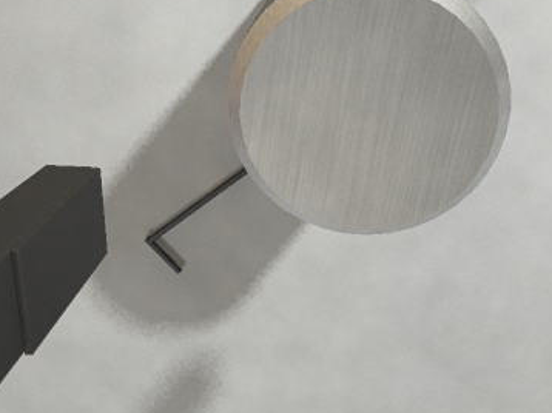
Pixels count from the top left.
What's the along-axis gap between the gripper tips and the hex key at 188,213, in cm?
15.0

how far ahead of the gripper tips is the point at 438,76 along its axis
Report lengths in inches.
1.6

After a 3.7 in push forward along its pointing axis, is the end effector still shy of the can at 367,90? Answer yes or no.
No

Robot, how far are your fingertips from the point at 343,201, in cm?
4.4

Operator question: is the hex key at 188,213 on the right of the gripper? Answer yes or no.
No

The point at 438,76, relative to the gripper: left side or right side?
right

